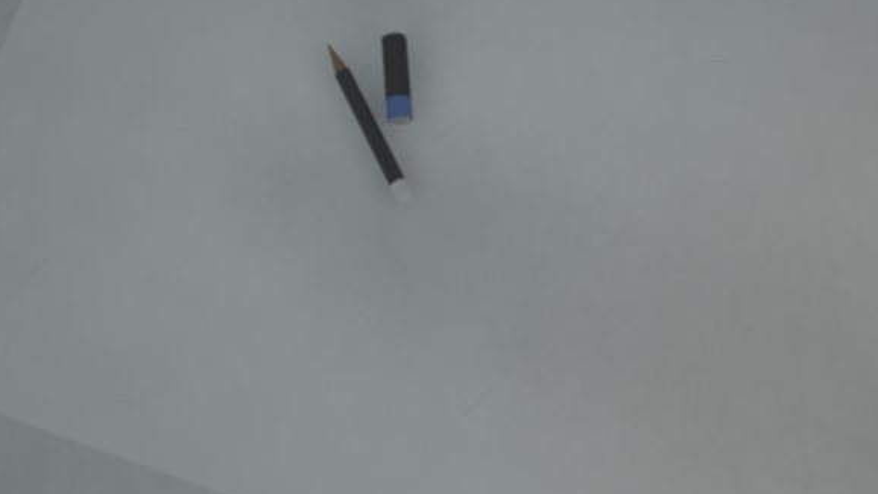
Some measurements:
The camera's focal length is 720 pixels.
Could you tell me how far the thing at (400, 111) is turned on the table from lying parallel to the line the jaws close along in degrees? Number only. 85
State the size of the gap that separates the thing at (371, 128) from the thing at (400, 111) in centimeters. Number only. 0.6
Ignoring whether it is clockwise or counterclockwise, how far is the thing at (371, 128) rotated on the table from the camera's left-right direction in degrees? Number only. 63
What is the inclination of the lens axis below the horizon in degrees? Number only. 78
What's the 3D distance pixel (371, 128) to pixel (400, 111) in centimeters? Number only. 1.9
